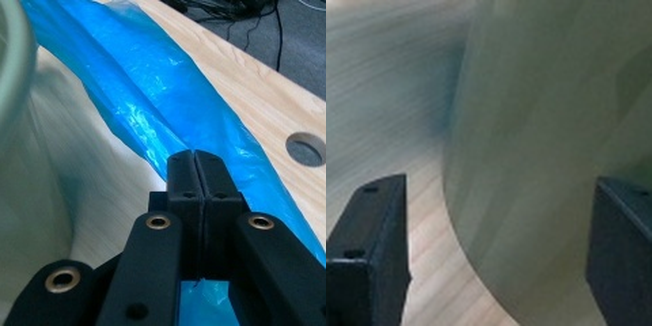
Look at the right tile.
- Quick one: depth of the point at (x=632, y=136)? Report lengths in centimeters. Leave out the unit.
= 9.3
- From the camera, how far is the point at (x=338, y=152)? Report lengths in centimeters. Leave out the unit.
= 18.9
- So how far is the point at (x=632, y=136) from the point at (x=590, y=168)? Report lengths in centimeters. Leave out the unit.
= 1.2
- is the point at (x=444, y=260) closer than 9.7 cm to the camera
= No.
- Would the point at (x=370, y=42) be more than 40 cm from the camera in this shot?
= No.
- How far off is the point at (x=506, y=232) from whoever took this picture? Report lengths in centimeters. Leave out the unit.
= 15.2
